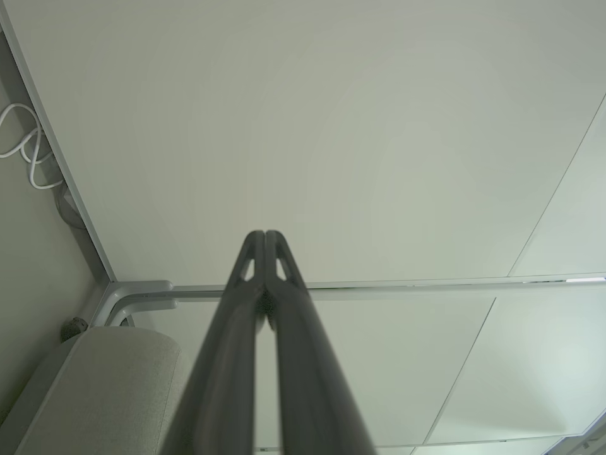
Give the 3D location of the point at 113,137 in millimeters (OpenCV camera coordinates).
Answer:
(-405, -193, 619)

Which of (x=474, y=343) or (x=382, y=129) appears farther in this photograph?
(x=474, y=343)

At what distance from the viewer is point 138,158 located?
0.65 metres

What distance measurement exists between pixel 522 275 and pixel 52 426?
1184 millimetres

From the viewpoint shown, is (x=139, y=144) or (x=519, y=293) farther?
(x=519, y=293)

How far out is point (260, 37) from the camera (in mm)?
546

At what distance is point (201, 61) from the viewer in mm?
558

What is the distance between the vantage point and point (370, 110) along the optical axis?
64.1 cm

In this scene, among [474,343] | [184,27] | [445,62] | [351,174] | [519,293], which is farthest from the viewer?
[474,343]

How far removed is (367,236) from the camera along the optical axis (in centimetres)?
82.1

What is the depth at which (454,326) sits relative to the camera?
1035mm

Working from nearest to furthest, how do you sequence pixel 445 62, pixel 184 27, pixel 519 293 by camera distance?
pixel 184 27, pixel 445 62, pixel 519 293

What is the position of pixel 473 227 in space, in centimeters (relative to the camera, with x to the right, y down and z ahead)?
(43.4, 0.0, 82.9)

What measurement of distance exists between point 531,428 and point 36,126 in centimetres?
218.8

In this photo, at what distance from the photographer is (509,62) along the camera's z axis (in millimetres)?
613

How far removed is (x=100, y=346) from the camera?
0.65 meters

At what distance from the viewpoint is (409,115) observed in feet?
2.15

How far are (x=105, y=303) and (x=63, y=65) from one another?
63.0cm

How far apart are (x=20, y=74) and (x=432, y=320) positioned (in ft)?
4.16

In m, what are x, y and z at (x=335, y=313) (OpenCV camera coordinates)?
(0.100, 0.266, 0.975)

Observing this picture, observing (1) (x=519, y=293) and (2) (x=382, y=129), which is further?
(1) (x=519, y=293)

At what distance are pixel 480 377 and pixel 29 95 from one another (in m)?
1.60

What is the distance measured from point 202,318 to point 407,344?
0.68 meters
